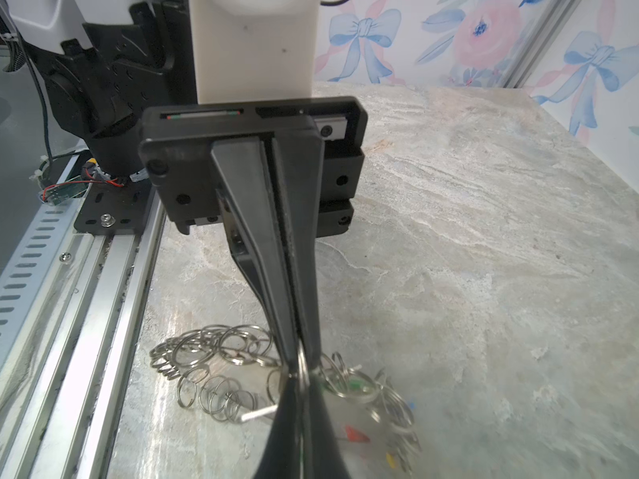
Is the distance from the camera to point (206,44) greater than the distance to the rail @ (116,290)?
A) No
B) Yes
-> A
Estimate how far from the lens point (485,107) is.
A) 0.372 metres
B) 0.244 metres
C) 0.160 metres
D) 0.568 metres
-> D
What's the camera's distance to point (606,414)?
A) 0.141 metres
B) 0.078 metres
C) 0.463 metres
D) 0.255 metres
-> D
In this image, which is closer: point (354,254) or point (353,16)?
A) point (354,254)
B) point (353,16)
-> A
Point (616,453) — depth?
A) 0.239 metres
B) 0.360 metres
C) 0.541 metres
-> A
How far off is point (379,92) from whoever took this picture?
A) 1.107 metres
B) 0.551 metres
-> B
